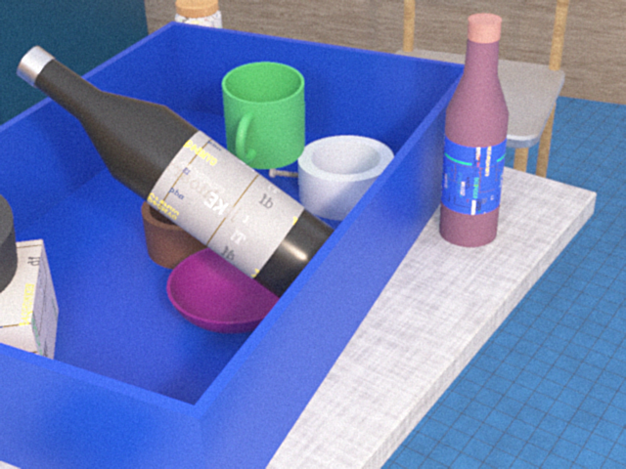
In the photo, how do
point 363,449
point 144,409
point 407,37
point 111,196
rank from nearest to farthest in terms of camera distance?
point 144,409, point 363,449, point 111,196, point 407,37

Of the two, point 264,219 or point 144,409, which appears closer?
point 144,409

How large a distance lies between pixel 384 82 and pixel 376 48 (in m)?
2.38

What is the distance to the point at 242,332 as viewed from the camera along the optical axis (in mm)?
795

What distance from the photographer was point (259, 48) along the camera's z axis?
1.12 metres

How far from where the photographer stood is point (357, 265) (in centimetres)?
78.5

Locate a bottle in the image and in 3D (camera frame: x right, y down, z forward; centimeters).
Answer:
(188, 177), at (-10.1, -4.6, 73.9)

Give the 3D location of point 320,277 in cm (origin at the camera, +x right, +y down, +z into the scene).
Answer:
(0.6, 3.3, 70.8)

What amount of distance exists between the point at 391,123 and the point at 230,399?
22.29 inches

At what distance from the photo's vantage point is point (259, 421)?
65.7cm

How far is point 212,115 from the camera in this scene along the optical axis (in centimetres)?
119.6

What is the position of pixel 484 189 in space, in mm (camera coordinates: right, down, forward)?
(168, -45, 892)

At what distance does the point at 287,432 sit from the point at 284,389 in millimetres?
46

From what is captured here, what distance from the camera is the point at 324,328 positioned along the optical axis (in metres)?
0.74

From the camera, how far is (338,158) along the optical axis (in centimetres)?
103.3

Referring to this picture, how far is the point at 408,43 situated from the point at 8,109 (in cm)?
142.3

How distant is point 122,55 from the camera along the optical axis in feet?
3.52

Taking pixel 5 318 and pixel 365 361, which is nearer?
pixel 5 318
